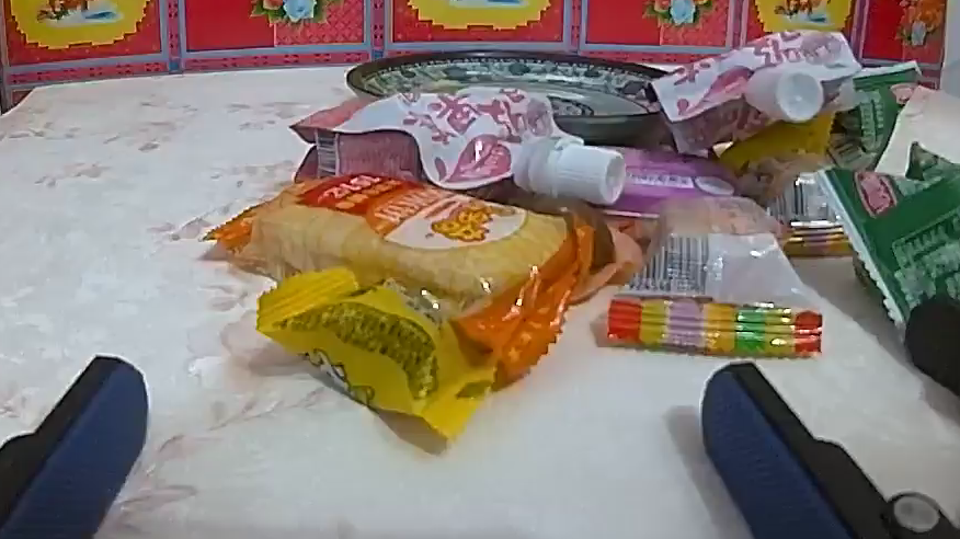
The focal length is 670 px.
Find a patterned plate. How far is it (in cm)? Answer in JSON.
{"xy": [616, 87], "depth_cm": 36.7}
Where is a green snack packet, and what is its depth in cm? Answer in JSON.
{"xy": [933, 230], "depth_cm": 13.5}
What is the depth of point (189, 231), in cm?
19.3
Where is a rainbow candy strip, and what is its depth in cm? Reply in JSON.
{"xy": [677, 324], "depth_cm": 13.6}
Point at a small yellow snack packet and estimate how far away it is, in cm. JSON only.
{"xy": [397, 358], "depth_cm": 11.4}
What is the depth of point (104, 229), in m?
0.19
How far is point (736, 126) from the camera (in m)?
0.20
